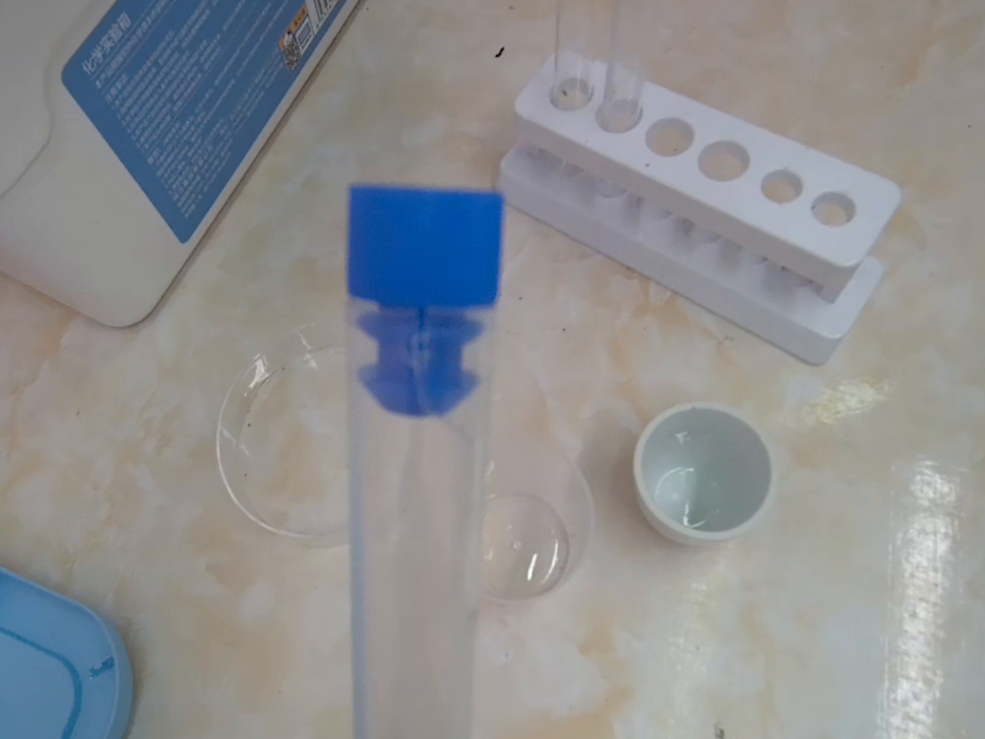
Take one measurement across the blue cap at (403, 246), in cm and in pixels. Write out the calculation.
Actual span ≈ 1.4 cm
Edge pixels: (348, 244), (499, 252)
Apparent span = sqrt((499 - 348)^2 + (252 - 244)^2) = 151 px
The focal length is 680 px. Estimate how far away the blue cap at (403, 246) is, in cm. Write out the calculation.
Depth = focal length * actual span / apparent span = 680 * 1.4 / 151 = 6.3 cm
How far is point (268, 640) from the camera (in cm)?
27.4
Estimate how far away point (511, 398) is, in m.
0.288
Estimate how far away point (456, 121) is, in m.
0.344
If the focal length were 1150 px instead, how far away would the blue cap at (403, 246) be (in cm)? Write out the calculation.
Depth = focal length * actual span / apparent span = 1150 * 1.4 / 151 = 10.7 cm
